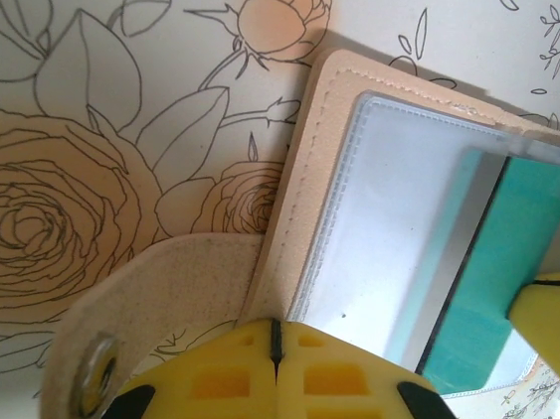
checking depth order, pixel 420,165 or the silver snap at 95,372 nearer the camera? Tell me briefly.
The silver snap at 95,372, by the look of it.
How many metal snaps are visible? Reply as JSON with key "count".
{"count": 1}
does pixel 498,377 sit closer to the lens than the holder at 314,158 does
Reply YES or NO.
NO
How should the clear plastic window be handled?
Handle it gently to avoid scratching or tearing the plastic.
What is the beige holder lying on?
A floral-patterned surface
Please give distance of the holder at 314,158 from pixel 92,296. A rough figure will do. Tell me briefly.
Roughly 5 centimetres in a straight line.
